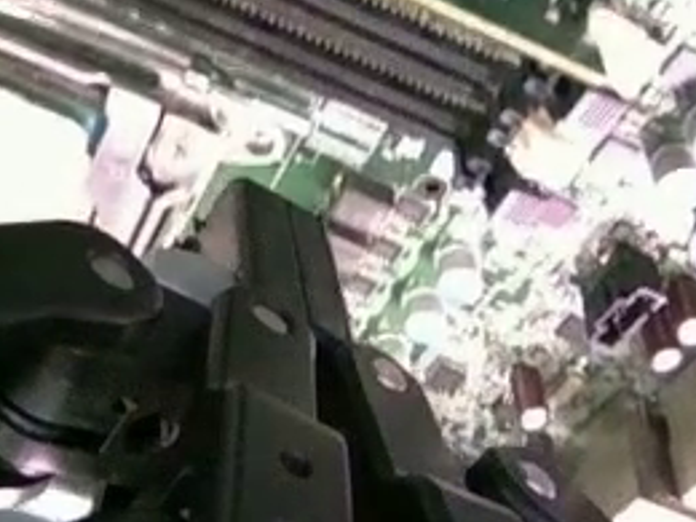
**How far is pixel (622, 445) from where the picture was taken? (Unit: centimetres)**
21.9

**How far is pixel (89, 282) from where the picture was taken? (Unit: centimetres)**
10.5

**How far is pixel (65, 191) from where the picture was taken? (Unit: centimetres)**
19.2

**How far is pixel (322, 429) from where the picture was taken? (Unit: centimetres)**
9.8

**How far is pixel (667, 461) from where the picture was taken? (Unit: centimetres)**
21.4

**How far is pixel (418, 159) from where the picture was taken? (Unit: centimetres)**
19.3

